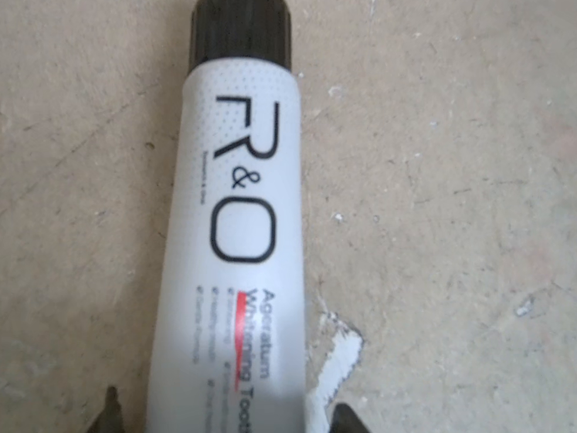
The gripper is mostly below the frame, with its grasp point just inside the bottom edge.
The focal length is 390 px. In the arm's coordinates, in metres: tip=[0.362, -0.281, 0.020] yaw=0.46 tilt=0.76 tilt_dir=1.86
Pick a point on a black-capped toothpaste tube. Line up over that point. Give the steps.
Black-capped toothpaste tube: at (234, 227)
Spot straight below the gripper: (232, 429)
Error right in the image ≈ -0.003 m
Error up in the image ≈ 0.042 m
Image right, in the arm's axes = (cos(yaw), sin(yaw)) = (cos(0.46), sin(0.46)) = (0.896, 0.444)
Image up, in the arm's axes = (-sin(yaw), cos(yaw)) = (-0.444, 0.896)
Move = error right · image right + error up · image up = -0.003 · (0.896, 0.444) + 0.042 · (-0.444, 0.896) = (-0.021, 0.036) m
New position = tip + move = (0.362, -0.281) + (-0.021, 0.036) = (0.341, -0.245) m
Length of the move = √((-0.021)² + 0.036²) = 0.042 m
Lined up before moving (within 0.02 m)? 0.042 ≥ 0.02, so no
